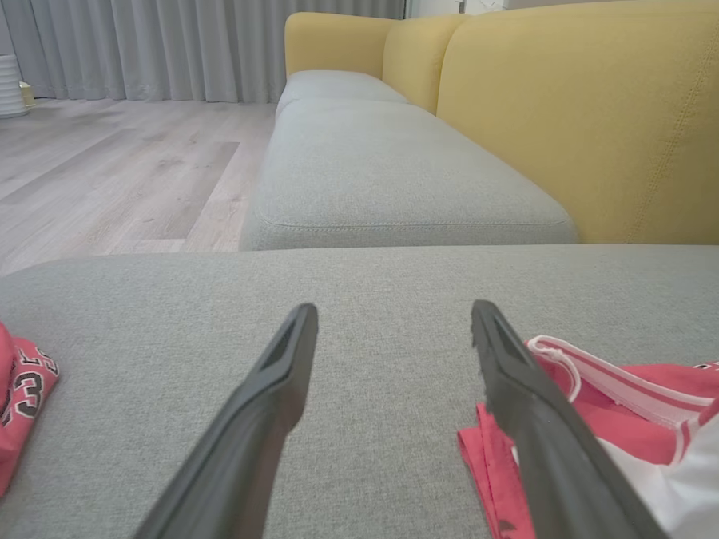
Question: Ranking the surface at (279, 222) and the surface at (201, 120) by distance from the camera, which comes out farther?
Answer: the surface at (201, 120)

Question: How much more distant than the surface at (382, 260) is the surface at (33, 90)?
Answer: 285.3 centimetres

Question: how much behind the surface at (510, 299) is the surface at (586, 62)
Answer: 35.7 centimetres

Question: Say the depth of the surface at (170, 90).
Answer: 338.2 centimetres

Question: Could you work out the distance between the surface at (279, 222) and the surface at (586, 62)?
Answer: 62.9 centimetres

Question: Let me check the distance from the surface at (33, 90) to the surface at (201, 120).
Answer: 167.1 centimetres

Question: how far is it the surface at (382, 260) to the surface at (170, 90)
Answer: 368.5 centimetres

